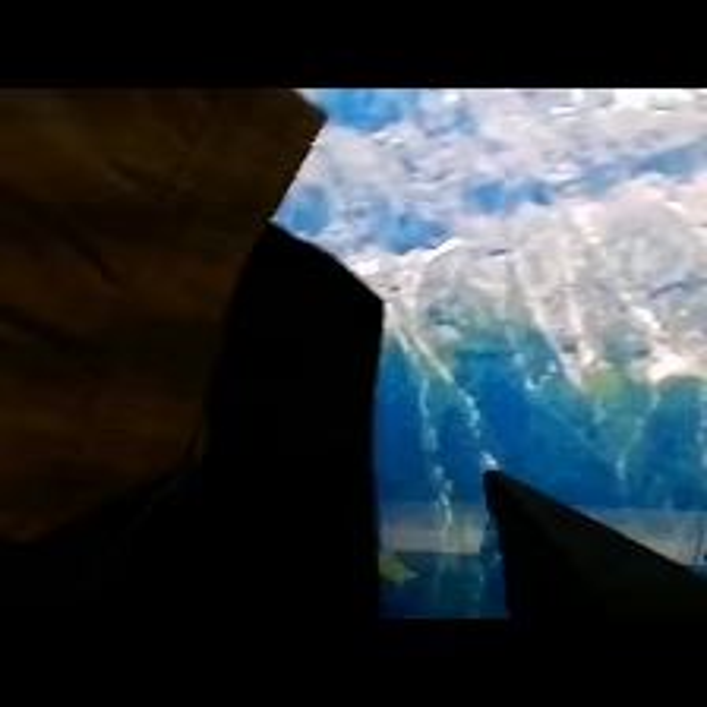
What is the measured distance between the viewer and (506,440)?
1.230ft

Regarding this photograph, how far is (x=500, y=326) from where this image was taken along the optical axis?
14.44 inches

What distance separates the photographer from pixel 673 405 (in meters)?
0.354

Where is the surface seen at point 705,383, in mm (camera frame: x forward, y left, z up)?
(350, -173, -8)

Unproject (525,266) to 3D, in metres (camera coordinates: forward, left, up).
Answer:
(0.364, -0.094, 0.048)

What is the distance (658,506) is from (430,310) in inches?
5.66

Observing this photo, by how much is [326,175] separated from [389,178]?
0.032 m

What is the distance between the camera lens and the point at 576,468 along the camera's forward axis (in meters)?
0.369

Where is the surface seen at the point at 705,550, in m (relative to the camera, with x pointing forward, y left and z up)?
(0.362, -0.179, -0.088)

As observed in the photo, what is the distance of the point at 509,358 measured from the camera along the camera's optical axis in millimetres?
368

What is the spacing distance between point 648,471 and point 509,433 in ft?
0.219

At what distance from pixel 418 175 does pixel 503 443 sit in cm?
13.8

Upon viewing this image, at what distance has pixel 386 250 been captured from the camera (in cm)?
37.5

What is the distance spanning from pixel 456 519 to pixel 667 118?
0.212 meters

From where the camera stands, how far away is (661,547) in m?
0.367

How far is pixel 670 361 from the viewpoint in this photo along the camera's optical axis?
35.1 centimetres

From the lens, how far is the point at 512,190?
0.355m

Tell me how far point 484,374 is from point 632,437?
0.075 metres
